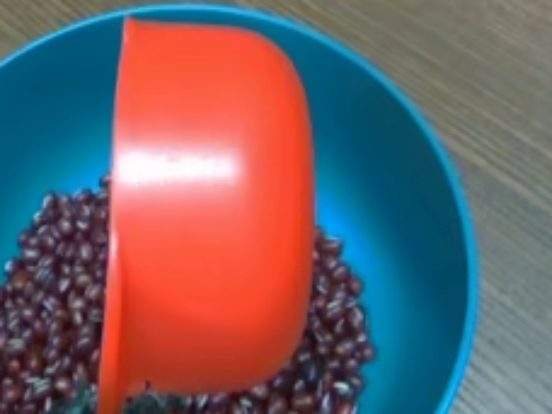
The depth gap between pixel <110, 25> and the farther pixel <497, 250> is 0.079 m.
The depth gap between pixel <180, 289> and the farther pixel <277, 27> is 0.145 m.
From the lens, pixel <37, 122> is about 0.262 m away.
The distance separating pixel <37, 122> and pixel <110, 25> is roughly 0.043 m.
Pixel <497, 250> lies at a distance from pixel <13, 277> of about 0.187 m.
Relative to the camera, pixel <13, 277> sits at a depth of 0.267 m.
Pixel <388, 107> is at a depth of 0.236 m.
